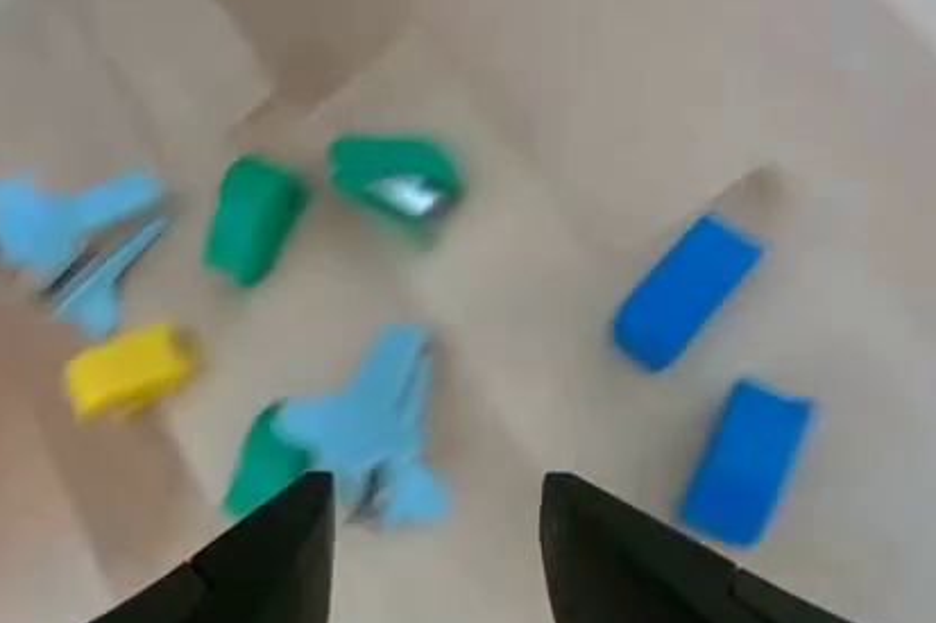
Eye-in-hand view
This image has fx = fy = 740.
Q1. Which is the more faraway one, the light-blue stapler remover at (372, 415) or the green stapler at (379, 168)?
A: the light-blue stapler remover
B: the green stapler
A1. B

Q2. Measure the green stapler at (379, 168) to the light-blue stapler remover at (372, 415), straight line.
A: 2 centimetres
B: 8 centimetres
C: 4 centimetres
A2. B

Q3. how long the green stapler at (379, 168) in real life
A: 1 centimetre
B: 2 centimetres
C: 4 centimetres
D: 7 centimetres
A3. C

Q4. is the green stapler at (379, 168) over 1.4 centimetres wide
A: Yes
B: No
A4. A

